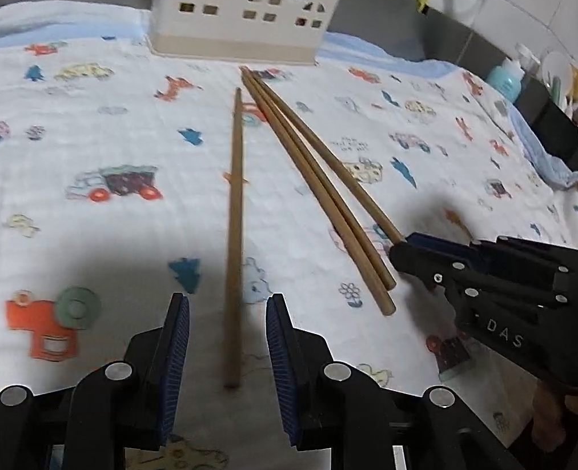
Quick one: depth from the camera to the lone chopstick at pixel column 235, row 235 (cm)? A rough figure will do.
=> 19 cm
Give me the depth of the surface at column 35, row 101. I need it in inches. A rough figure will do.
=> 8 in
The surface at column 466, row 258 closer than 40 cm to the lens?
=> Yes
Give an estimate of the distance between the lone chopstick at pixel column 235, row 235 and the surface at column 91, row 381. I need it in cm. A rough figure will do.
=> 13 cm
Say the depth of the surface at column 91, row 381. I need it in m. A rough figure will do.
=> 0.07 m
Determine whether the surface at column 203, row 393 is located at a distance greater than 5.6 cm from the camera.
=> Yes
